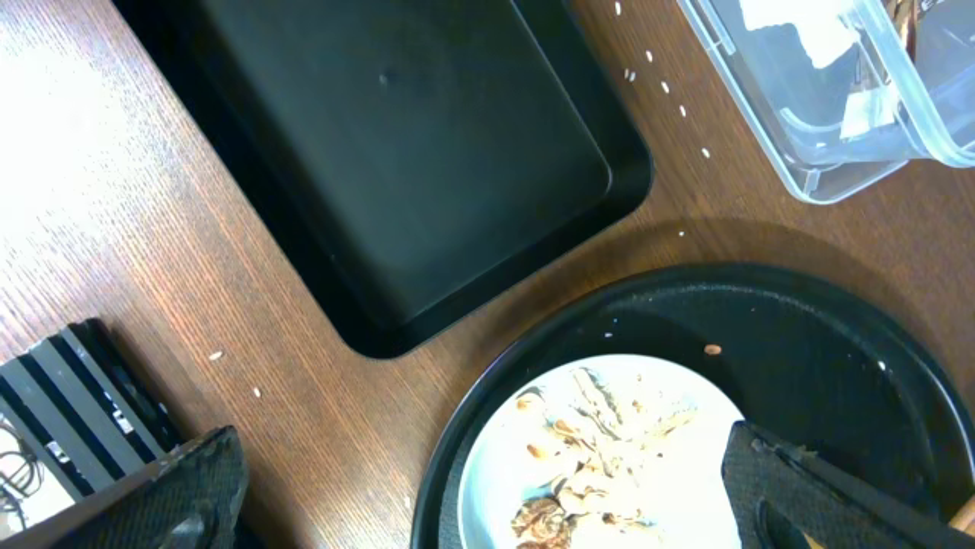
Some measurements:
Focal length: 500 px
> After a 300 mm push forward along its pointing axis, is the end effector still shy of the pale plate near (503, 478)?
[A] Yes [B] No
B
> how far to strafe and how far to raise or lower to aim at the pale plate near (503, 478)
[A] right: 9 mm, then down: 174 mm [B] right: 9 mm, then up: 174 mm
A
> How far does the shallow black rectangular tray near (415, 122) sit from the gripper fingertips?
[A] 665 mm [B] 1132 mm [C] 230 mm [D] 391 mm
C
